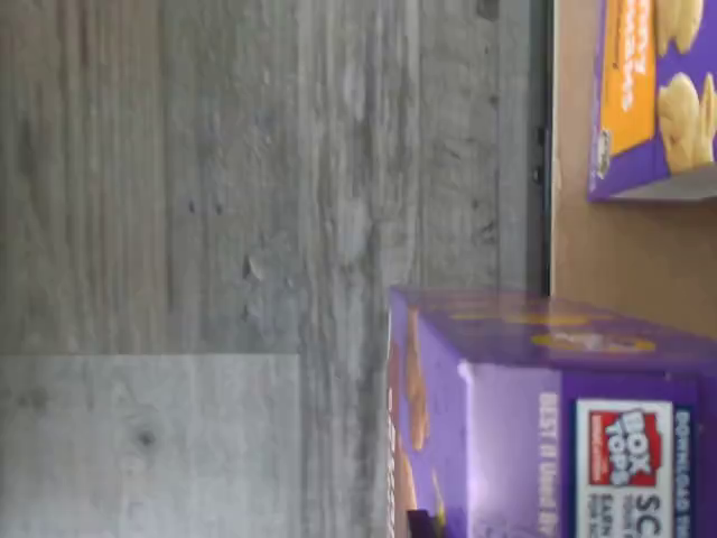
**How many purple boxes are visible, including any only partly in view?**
Two purple boxes

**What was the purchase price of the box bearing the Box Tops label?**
The purchase price cannot be determined from the photo.

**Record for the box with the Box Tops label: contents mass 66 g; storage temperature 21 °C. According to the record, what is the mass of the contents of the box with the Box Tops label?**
The recorded mass of the contents is 66 g.

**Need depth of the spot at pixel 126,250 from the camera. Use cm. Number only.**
41.5

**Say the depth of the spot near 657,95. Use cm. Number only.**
25.5

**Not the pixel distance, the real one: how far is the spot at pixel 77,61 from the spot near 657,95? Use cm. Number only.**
33.1

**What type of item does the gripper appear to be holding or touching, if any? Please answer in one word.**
Box

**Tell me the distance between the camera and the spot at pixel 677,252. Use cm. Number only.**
34.2

